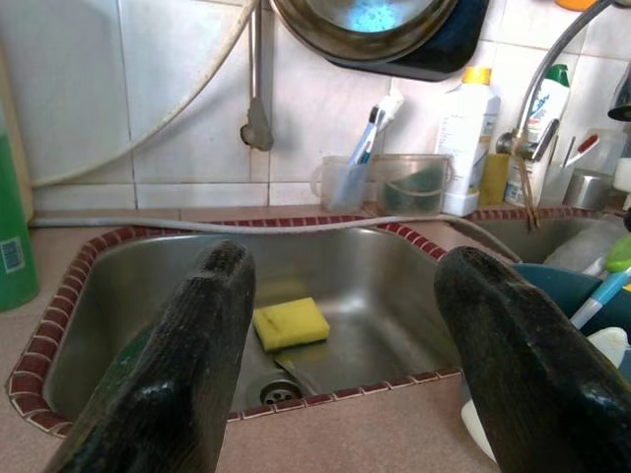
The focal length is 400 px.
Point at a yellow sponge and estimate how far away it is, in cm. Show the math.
Pixel: (288, 324)
Edges: (256, 331), (323, 317)
Size in pixels = √((323 − 256)² + (331 − 317)²) = 68 px
Physical size ≈ 9.6 cm
Distance from the camera = focal length × physical size ÷ size in pixels = 400 × 9.6 ÷ 68 = 56.5 cm
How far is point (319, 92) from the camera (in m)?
0.591
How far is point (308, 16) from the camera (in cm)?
50.5
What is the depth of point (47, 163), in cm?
50.0
